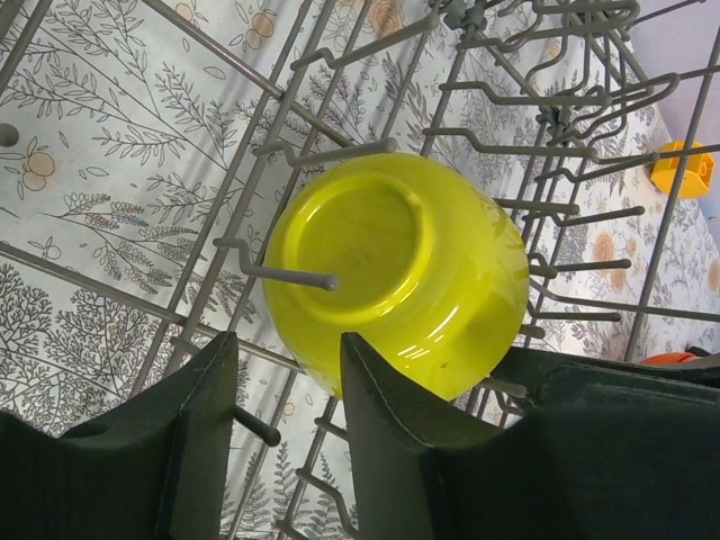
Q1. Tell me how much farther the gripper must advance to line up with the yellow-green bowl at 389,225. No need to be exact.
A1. Roughly 2 in.

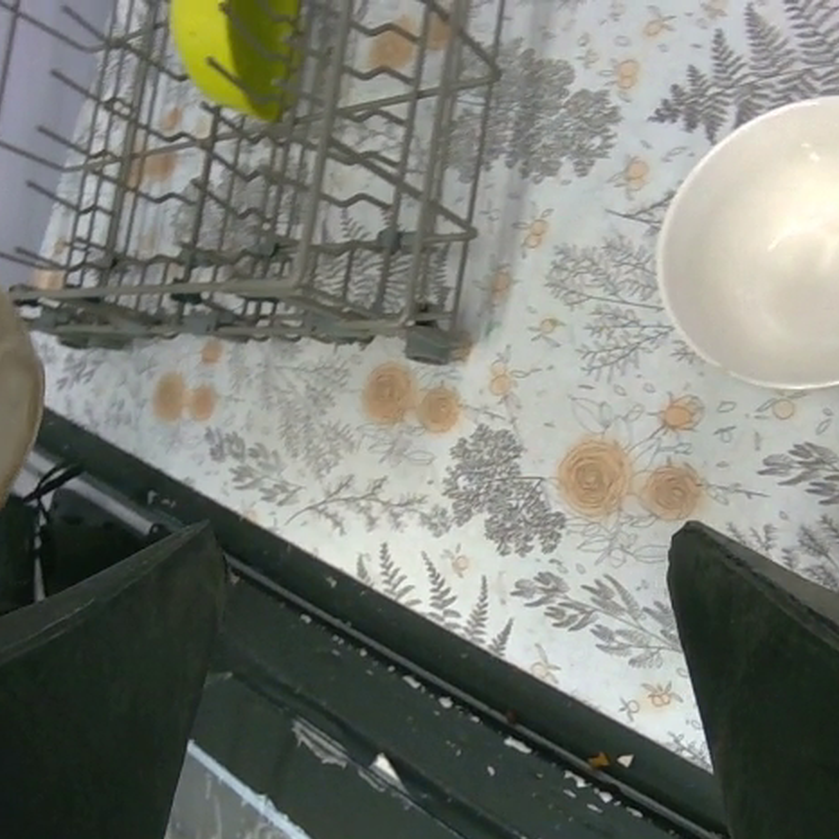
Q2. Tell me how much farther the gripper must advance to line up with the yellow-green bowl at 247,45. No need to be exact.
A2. Roughly 16 in.

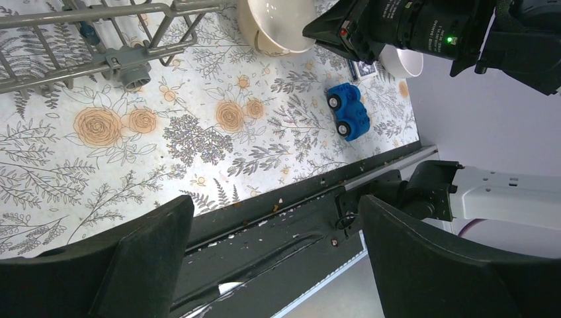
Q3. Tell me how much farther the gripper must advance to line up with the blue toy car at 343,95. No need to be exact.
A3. Roughly 12 in.

